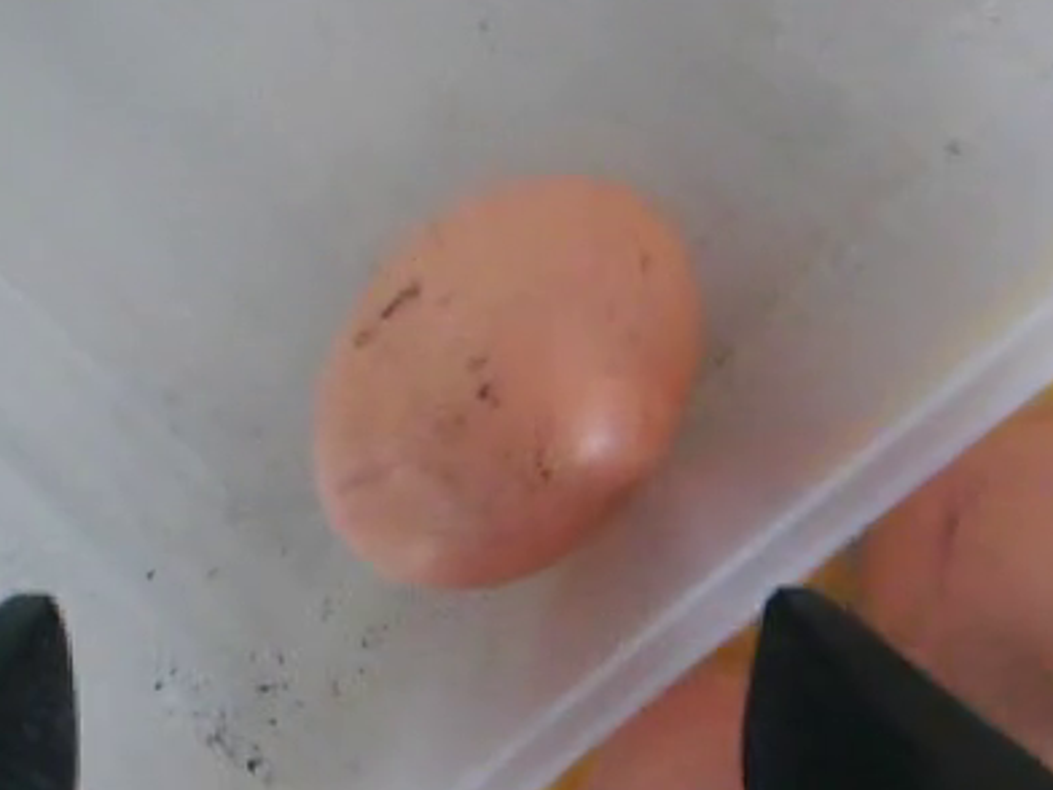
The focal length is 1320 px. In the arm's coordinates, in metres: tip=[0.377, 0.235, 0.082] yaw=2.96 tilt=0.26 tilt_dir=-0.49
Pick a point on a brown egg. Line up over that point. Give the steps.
Brown egg: pixel (514, 361)
Spot straight below the gripper: (471, 542)
Gap right in the picture ≈ 0.003 m
Gap up in the picture ≈ 0.021 m
Picture right, in the arm's axes = (cos(yaw), sin(yaw)) = (cos(2.96), sin(2.96)) = (-0.984, 0.181)
Picture up, in the arm's axes = (-sin(yaw), cos(yaw)) = (-0.181, -0.984)
Move = gap right · picture right + gap up · picture up = 0.003 · (-0.984, 0.181) + 0.021 · (-0.181, -0.984) = (-0.007, -0.020) m
Goal = tip + move = (0.377, 0.235) + (-0.007, -0.020) = (0.370, 0.215) m
Length of the move = √((-0.007)² + (-0.020)²) = 0.021 m
Lined up before moving (within 0.02 m)? 0.021 ≥ 0.02, so no
